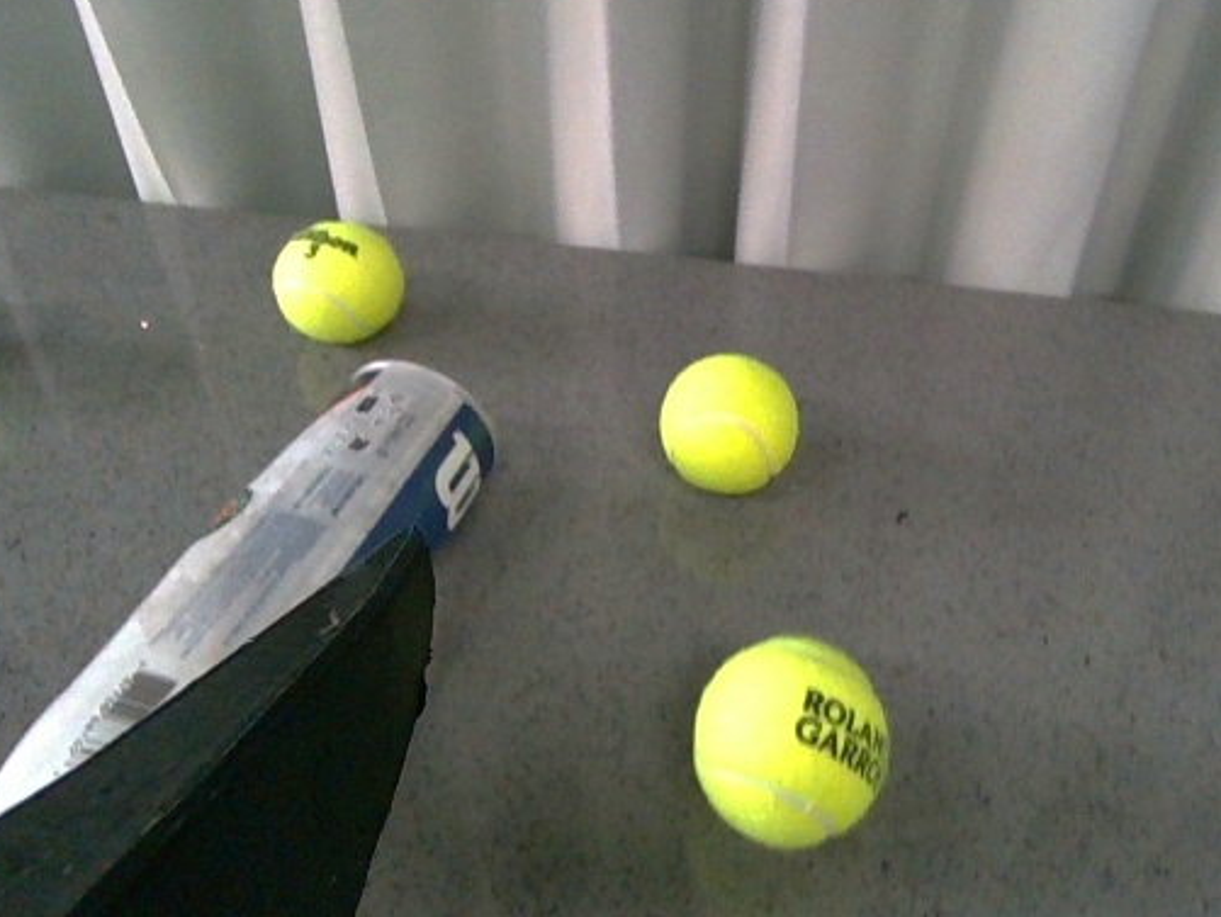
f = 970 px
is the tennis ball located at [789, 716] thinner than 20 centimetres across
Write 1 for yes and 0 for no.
1
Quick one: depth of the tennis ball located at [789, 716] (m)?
Approx. 0.306 metres
